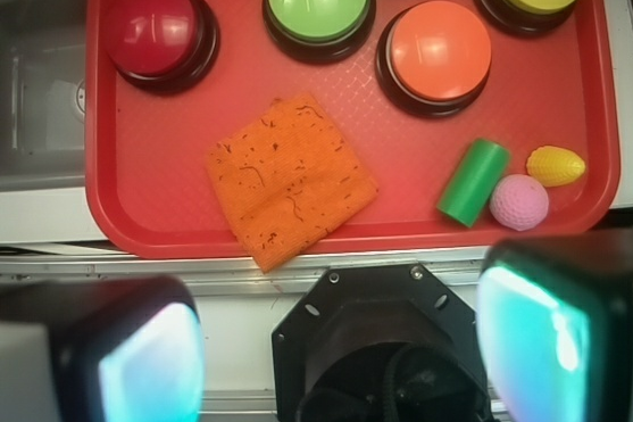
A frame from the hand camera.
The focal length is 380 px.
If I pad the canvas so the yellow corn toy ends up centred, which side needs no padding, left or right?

left

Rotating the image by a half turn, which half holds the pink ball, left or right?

left

